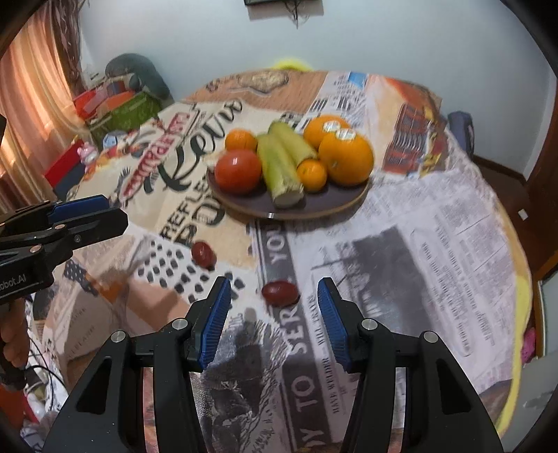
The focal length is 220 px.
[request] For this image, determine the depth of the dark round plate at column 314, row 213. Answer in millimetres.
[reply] 186
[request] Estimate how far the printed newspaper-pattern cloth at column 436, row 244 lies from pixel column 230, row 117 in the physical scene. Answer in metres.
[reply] 0.389
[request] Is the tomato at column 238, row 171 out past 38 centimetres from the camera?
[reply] no
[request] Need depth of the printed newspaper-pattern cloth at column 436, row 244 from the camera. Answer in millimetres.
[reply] 168
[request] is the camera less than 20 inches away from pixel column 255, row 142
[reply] yes
